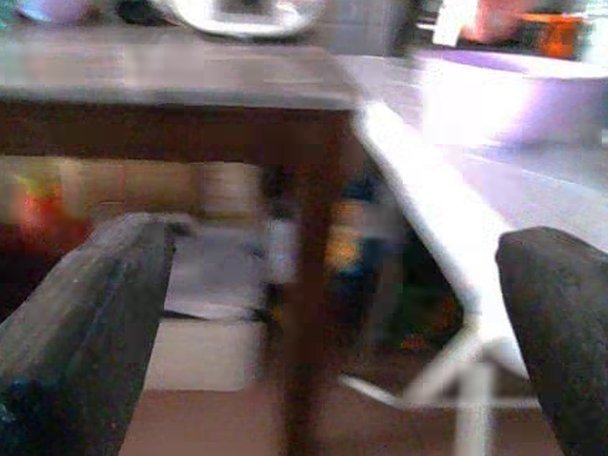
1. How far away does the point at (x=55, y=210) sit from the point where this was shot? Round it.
112cm
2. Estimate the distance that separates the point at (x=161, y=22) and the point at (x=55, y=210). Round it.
48cm
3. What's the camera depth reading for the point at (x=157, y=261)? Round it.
9cm
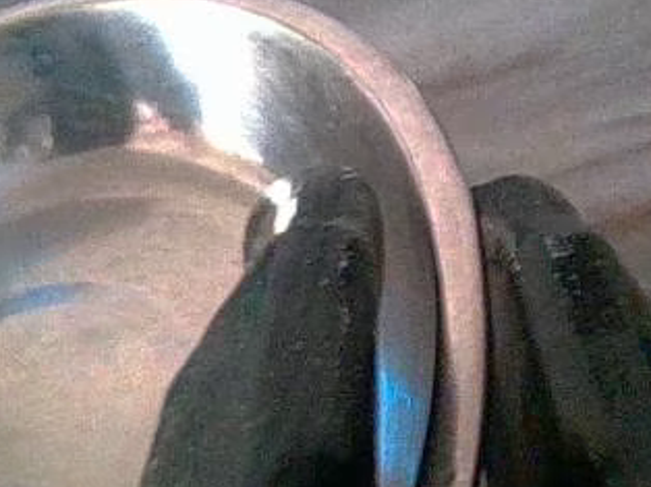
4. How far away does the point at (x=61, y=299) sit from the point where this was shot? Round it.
16cm
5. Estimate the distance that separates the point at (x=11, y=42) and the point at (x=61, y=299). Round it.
5cm
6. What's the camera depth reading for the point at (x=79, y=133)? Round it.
17cm
